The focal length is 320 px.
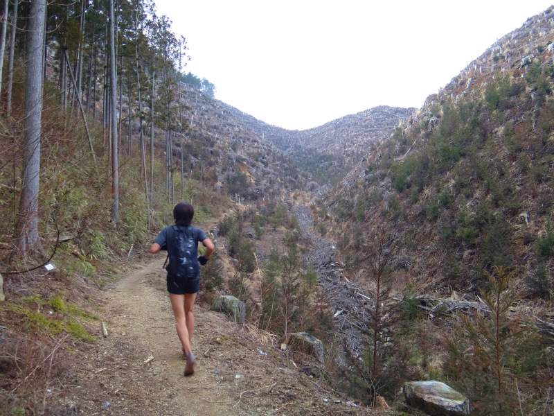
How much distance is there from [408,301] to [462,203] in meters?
5.22

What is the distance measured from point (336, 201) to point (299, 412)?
26274mm

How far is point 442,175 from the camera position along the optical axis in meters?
15.2

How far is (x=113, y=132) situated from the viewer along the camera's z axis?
12.1 m

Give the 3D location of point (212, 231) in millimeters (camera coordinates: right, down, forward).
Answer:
(-3998, 1475, 19828)

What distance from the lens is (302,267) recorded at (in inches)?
596

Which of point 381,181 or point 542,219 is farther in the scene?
point 381,181

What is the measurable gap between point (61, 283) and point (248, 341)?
3.23 metres

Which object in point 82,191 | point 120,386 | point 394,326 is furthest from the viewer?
point 82,191

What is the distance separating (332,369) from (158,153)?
95.4 feet

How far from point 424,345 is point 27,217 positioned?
28.7ft

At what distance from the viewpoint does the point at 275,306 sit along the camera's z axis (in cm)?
805

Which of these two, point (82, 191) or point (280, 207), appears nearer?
point (82, 191)

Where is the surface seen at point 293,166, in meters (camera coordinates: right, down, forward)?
(2.75, -7.09, 54.34)

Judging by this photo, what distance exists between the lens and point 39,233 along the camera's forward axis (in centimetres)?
547

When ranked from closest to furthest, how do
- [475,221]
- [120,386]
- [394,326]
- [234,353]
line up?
1. [120,386]
2. [234,353]
3. [394,326]
4. [475,221]

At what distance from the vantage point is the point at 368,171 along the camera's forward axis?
83.7 ft

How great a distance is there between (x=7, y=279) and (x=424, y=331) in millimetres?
9161

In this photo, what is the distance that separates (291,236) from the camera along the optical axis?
20.8 meters

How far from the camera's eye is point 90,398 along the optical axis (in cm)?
259

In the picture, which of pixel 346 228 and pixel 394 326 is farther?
pixel 346 228

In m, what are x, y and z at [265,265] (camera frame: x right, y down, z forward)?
(-0.41, 2.10, 11.64)

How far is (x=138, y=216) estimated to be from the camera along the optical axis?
1402 cm
